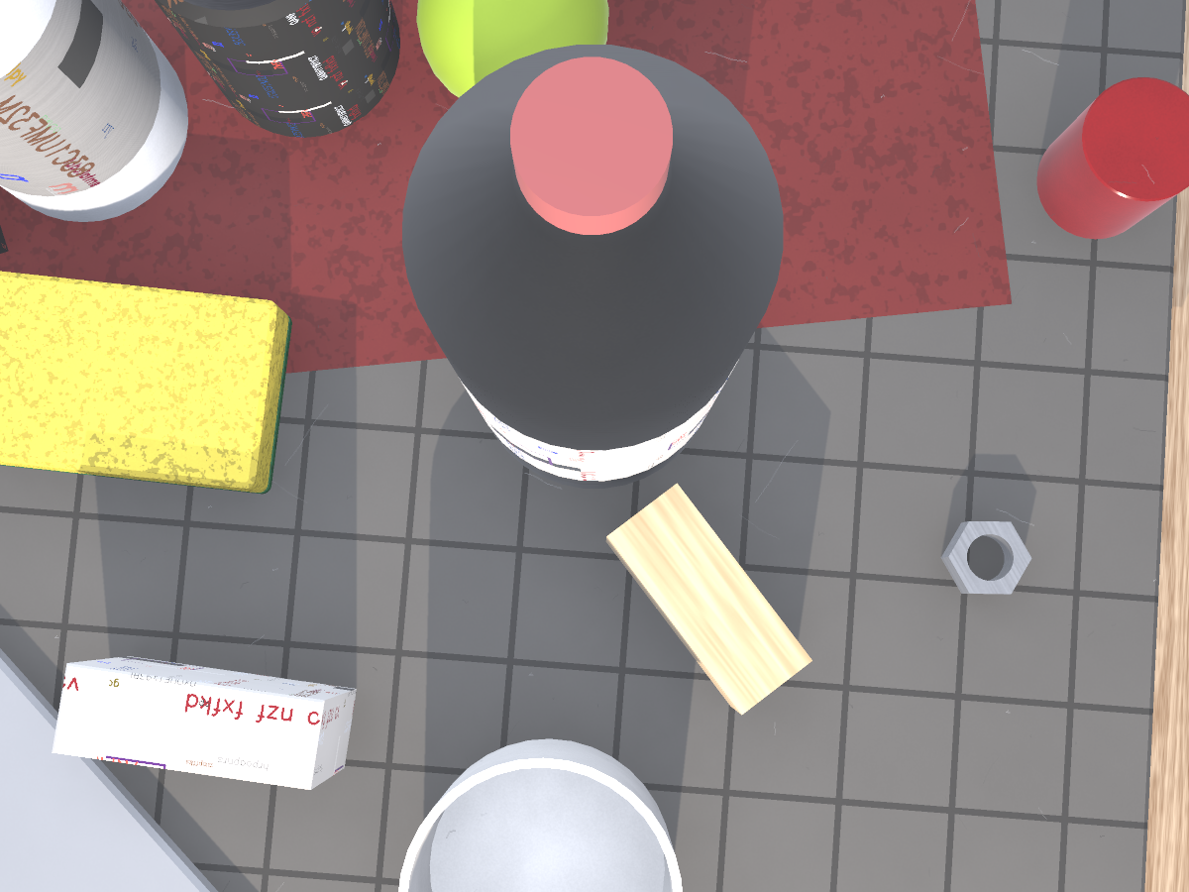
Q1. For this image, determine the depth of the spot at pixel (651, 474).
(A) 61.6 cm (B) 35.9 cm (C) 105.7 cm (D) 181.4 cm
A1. (A)

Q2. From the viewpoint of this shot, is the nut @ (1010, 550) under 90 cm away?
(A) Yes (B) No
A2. (A)

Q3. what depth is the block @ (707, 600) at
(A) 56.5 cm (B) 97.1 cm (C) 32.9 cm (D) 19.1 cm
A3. (A)

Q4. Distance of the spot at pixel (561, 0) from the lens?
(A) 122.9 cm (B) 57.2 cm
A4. (B)

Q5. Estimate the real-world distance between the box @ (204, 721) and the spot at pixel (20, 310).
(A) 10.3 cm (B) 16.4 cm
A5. (B)

